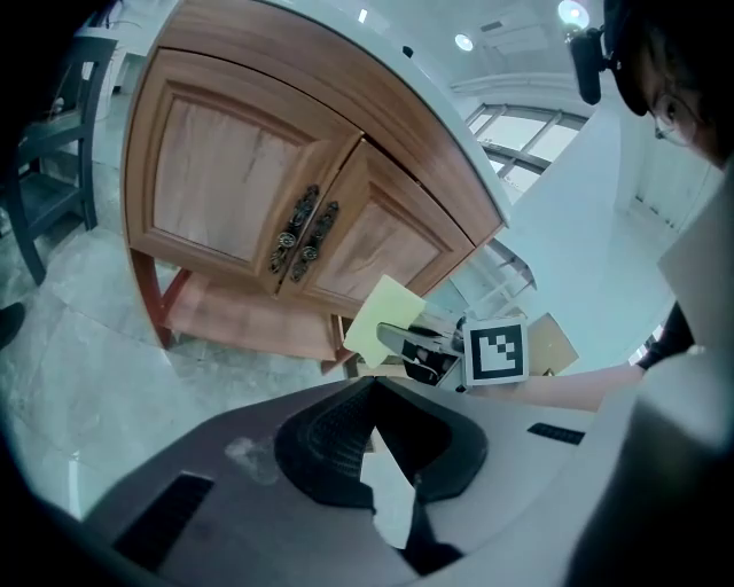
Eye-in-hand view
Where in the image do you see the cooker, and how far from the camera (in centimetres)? I can't see the cooker here.
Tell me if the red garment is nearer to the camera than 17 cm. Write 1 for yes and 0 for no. I can't find the red garment in this picture.
How far from the camera would you say the surface at [499, 248] is, in centimetres? Tell me briefly. Maybe 164.2 cm.
Check whether the camera can see a wooden cabinet. Write 1 for yes and 0 for no. 1
Depth estimate for the low shelf, please. Use centimetres. Tell me briefly. It's roughly 41.2 cm from the lens.
The cloth seen at [388, 318] from the surface at [306, 305], distance, in centimetres? Tell me briefly. They're about 16.0 cm apart.
